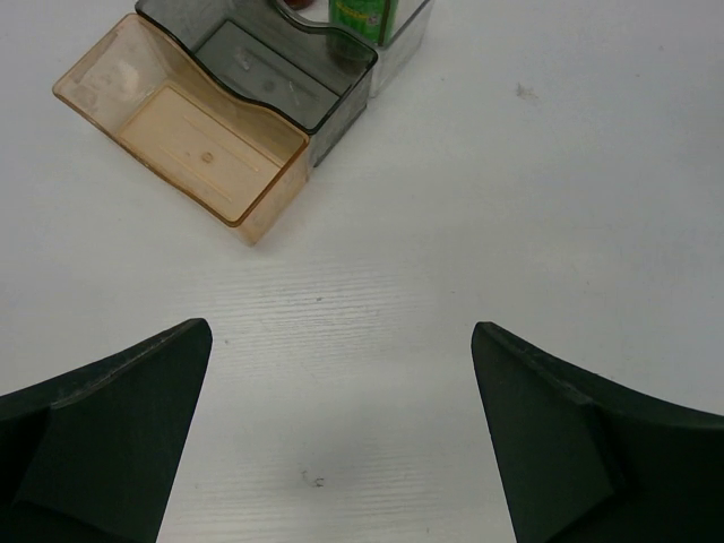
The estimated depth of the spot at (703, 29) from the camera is 40.0 cm.
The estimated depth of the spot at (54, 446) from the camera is 7.4 cm.
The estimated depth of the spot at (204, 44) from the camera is 36.9 cm.
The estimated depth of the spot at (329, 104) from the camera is 36.4 cm.
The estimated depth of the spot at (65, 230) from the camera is 33.5 cm.
